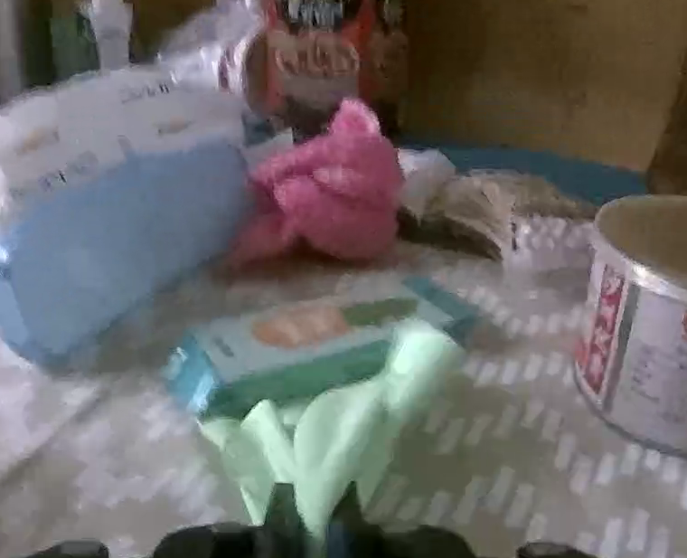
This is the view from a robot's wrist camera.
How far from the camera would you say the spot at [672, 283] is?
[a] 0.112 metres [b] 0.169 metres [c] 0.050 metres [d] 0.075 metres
b

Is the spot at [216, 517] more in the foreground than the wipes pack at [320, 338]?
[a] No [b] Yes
b

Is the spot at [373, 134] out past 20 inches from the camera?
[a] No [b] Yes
a

